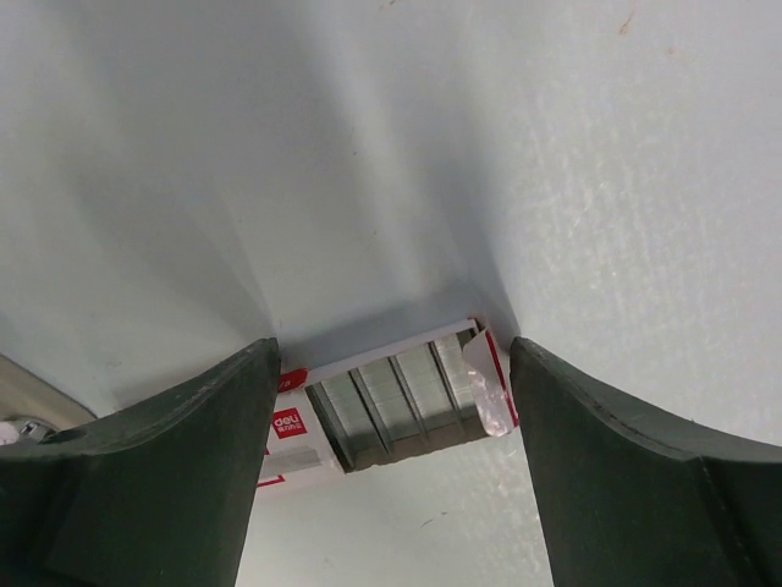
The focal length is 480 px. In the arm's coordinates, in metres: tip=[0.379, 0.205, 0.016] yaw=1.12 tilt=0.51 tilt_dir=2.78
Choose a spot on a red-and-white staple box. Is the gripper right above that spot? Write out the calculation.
Red-and-white staple box: pixel (391, 401)
Going straight down, the gripper lands at: (393, 348)
Offset right in the picture ≈ 0.000 m
Offset up in the picture ≈ -0.020 m
Picture right, in the arm's axes = (cos(yaw), sin(yaw)) = (cos(1.12), sin(1.12)) = (0.436, 0.900)
Picture up, in the arm's axes = (-sin(yaw), cos(yaw)) = (-0.900, 0.436)
Move = offset right * picture right + offset up * picture up = 0.000 * (0.436, 0.900) + (-0.020) * (-0.900, 0.436) = (0.018, -0.009) m
Goal = tip + move = (0.379, 0.205) + (0.018, -0.009) = (0.397, 0.196) m
Distance to move = sqrt(0.018^2 + (-0.009)^2) = 0.02012 m
Lined up (within 0.02 m)? 0.02012 >= 0.02, so no
